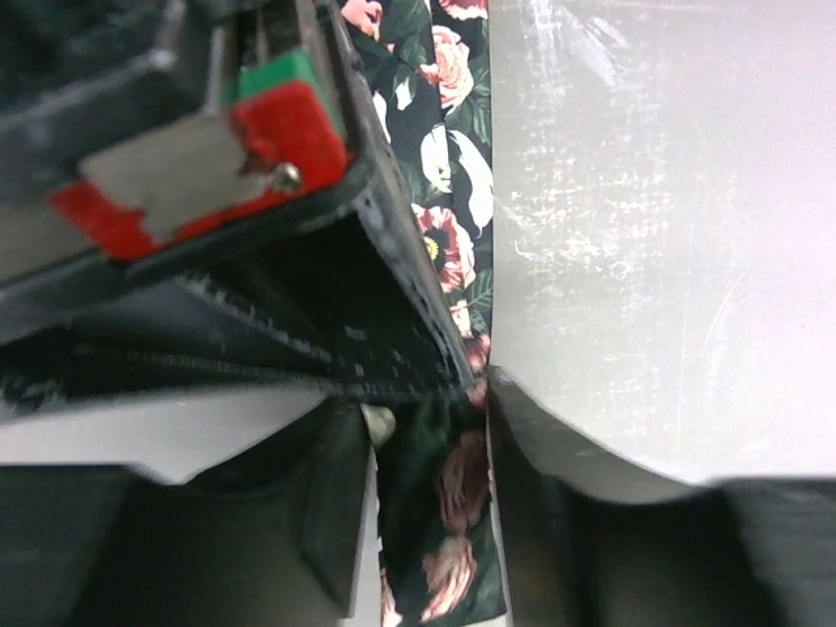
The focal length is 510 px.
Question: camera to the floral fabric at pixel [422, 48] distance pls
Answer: Around 11.8 cm.

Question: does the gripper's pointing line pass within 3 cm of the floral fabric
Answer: No.

